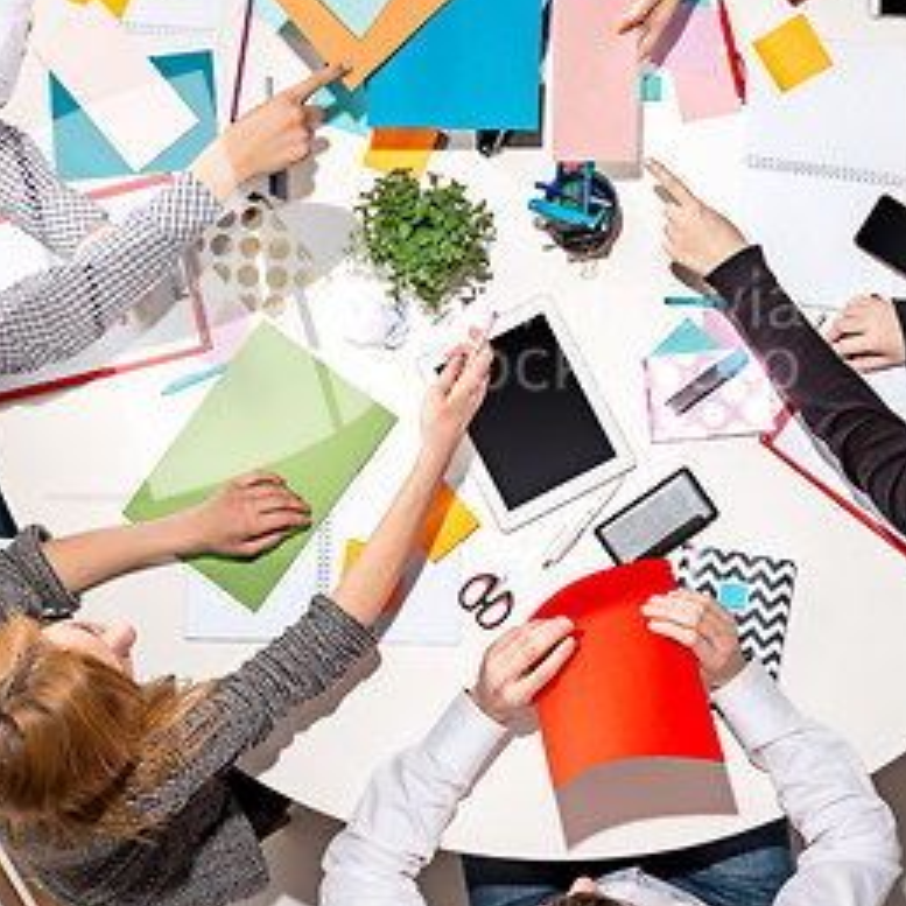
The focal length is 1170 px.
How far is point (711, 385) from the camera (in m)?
1.56
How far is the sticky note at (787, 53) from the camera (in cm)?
162.5
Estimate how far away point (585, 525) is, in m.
1.53
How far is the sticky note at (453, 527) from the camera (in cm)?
153.7
